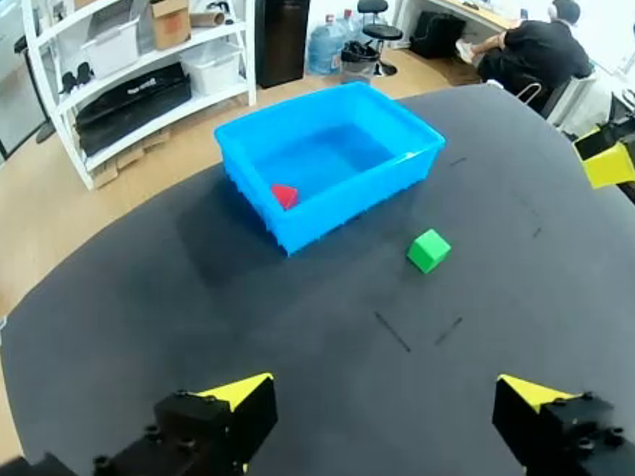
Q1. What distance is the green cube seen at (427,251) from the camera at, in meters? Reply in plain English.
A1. The photo places the green cube seen at (427,251) at a depth of 0.289 m.

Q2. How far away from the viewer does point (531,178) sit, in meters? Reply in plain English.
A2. The camera sees point (531,178) at a depth of 0.417 m.

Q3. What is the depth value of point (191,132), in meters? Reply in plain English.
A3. The depth at point (191,132) is 1.596 m.

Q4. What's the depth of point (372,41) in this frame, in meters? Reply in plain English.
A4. Along the camera's viewing axis, point (372,41) is 1.942 m out.

